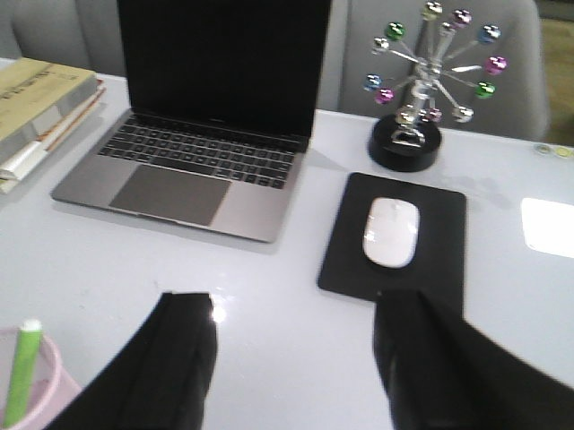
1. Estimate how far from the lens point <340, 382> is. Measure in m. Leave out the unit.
0.426
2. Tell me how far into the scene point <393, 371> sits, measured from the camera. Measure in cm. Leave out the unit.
9.2
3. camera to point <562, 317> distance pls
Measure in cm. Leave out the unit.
48.1
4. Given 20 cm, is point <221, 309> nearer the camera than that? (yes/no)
no
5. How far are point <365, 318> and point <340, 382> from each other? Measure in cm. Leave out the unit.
7.6
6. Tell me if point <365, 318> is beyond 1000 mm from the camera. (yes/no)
no
